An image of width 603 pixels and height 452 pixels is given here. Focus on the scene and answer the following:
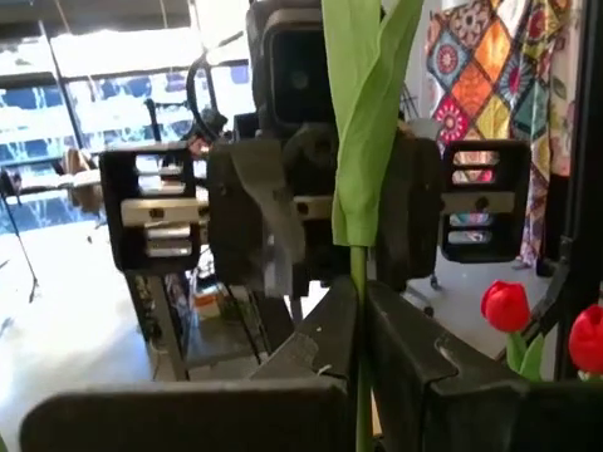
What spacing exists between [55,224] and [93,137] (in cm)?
93.2

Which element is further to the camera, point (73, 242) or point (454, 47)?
point (73, 242)

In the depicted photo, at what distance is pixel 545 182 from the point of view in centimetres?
237.3

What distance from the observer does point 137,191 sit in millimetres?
182

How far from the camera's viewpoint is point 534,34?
2.181m

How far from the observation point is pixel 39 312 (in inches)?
121.78

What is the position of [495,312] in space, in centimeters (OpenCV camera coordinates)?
(15.3, 6.8, 31.2)

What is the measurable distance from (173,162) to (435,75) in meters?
3.416

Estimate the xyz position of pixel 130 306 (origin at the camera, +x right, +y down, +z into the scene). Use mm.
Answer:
(-1249, 592, 3030)

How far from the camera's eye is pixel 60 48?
3.776m

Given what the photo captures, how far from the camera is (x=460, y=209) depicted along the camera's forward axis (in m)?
0.180

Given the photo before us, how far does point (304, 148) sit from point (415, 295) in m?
2.614

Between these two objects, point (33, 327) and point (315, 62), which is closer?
point (315, 62)

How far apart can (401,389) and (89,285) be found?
382.8 cm

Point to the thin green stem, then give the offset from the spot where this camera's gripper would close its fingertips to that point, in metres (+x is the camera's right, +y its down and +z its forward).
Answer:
(359, 271), offset (-0.001, -0.008, -0.006)

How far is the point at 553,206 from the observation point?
2373 millimetres

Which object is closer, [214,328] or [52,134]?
[214,328]

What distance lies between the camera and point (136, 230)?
0.184 metres
